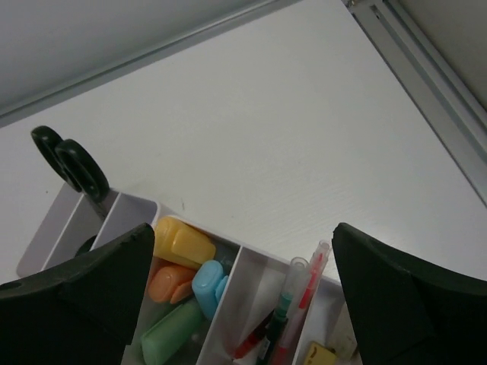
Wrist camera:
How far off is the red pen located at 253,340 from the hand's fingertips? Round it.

13 cm

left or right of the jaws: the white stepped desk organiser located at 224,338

left

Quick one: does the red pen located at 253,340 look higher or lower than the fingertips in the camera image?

lower

